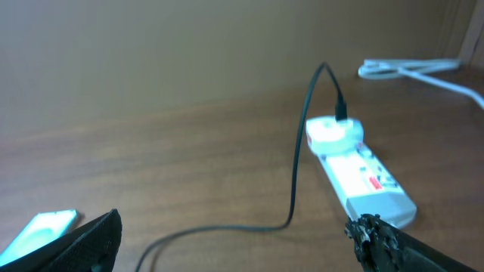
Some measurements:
The sideways correction needed to align the end effector with the phone is 254 millimetres to the left.
Projected onto the approach axis, the distance from the fingertips to the phone comes to 170 millimetres.
The vertical component of the phone's offset from the gripper axis, in the wrist image, is 172 millimetres down.
